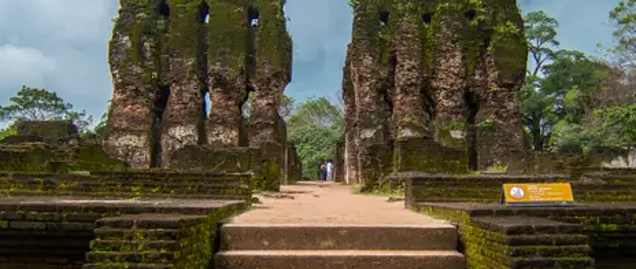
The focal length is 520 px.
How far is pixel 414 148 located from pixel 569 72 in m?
29.0

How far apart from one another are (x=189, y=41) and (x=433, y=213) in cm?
1591

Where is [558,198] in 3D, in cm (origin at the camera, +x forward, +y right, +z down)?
(408, 194, 51)

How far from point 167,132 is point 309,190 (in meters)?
7.72

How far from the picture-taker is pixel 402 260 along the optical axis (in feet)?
12.6

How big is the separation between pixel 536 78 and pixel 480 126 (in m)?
19.2

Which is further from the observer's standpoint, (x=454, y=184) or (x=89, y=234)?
(x=454, y=184)

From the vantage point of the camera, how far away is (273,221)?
4548 millimetres

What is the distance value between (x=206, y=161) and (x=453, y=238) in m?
6.72

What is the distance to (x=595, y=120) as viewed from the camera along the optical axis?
1088 inches

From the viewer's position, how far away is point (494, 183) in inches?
258

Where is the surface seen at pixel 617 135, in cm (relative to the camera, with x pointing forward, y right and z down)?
(2417, 1425, 3)

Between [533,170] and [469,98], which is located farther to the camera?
[469,98]

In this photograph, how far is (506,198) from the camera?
4.09 m

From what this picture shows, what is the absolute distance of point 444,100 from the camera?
1950cm

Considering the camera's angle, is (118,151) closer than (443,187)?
No

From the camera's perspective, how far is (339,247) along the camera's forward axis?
4107mm

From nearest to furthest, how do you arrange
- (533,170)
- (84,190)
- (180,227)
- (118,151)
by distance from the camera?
(180,227)
(84,190)
(533,170)
(118,151)

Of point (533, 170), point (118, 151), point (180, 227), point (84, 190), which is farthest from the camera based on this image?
point (118, 151)

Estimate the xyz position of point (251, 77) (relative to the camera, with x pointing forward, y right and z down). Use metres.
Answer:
(19.60, -2.50, -2.14)

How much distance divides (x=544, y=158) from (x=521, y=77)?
732 cm

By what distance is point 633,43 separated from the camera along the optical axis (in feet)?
88.0

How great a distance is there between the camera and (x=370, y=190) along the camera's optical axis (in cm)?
1146
